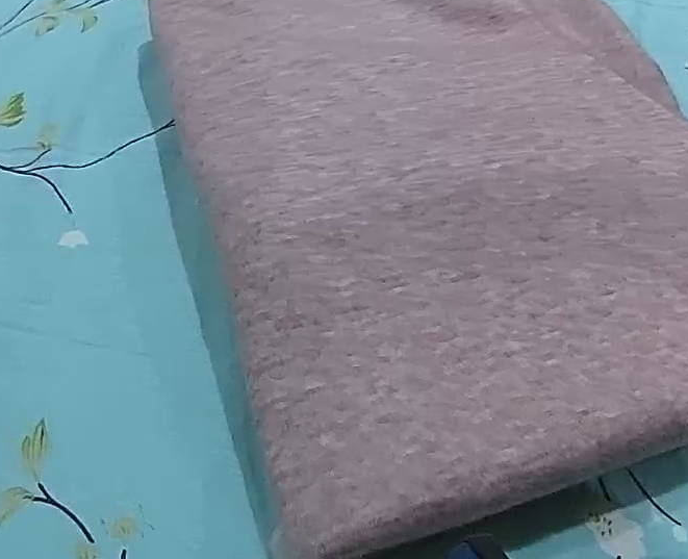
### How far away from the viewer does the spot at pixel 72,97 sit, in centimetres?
Somewhere near 32.6cm.

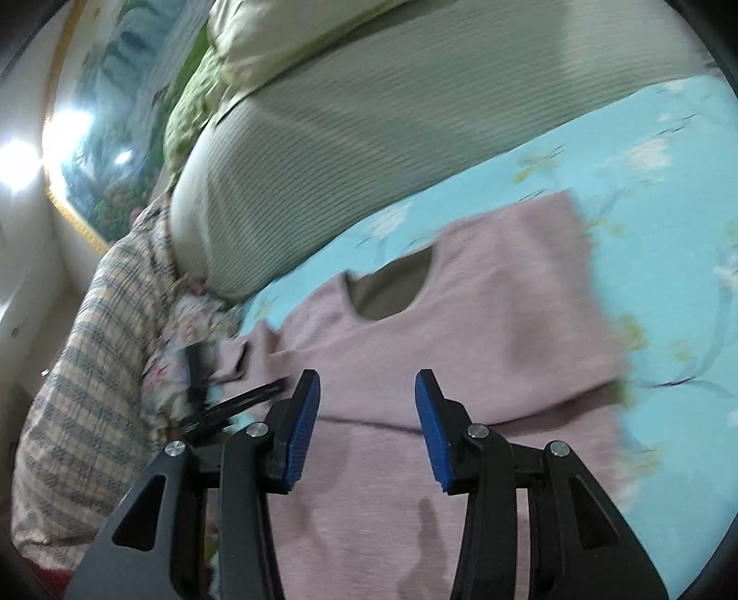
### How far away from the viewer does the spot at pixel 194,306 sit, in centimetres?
Somewhere near 68.2cm.

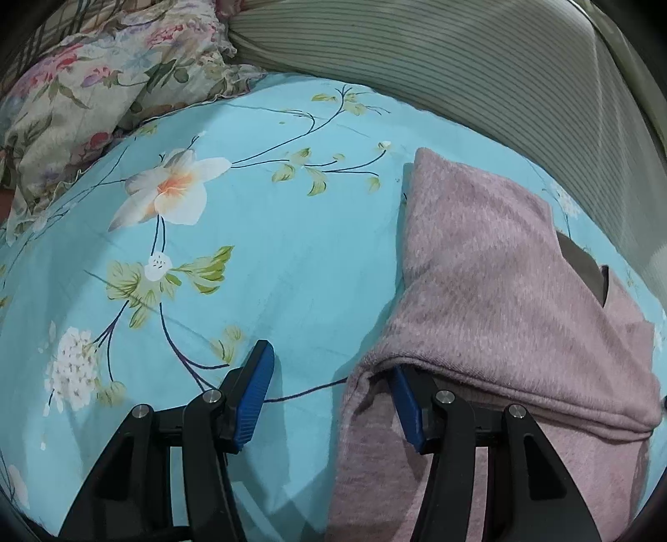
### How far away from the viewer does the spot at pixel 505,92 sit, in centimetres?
Somewhere near 21.1cm.

